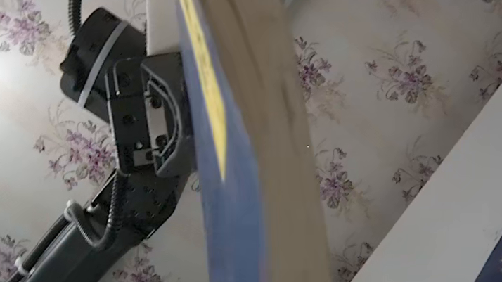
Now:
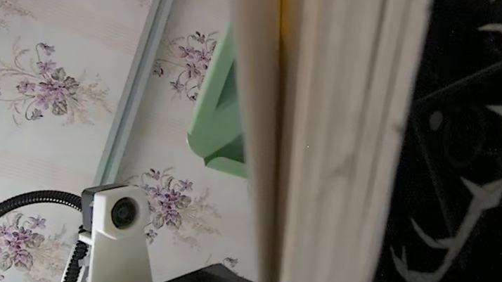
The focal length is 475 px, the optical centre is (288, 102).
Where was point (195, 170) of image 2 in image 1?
[338, 54]
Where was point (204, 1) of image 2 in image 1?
out of view
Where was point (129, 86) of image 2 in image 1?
out of view
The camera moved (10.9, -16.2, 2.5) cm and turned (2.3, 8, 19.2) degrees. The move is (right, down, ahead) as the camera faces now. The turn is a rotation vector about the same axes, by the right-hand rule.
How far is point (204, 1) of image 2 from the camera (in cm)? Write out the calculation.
Same point in image 1: out of view, so can't triangulate
Depth ≈ 81.0 cm
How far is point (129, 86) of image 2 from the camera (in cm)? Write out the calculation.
Same point in image 1: out of view, so can't triangulate
Depth ≈ 75.7 cm
